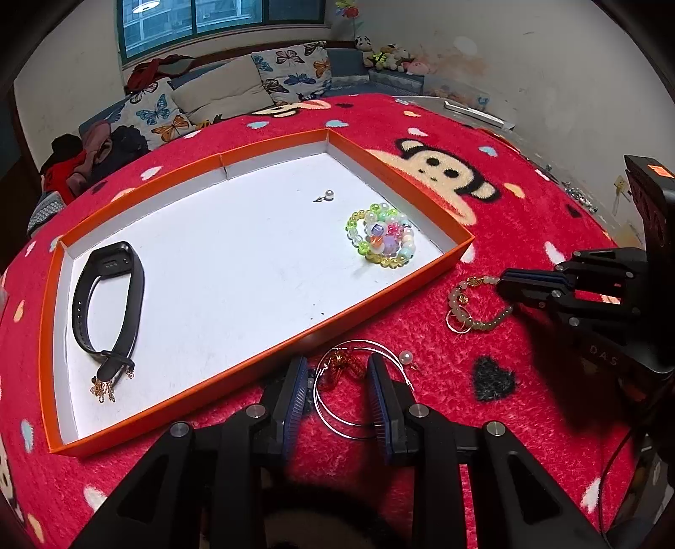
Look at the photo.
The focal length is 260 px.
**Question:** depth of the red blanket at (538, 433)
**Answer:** 4.1 in.

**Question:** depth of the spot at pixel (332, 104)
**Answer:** 14.3 in.

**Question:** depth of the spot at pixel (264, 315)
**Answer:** 5.6 in.

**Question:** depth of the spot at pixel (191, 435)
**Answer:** 2.5 in.

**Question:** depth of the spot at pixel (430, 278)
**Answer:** 6.2 in.

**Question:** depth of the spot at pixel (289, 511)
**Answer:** 3.4 in.

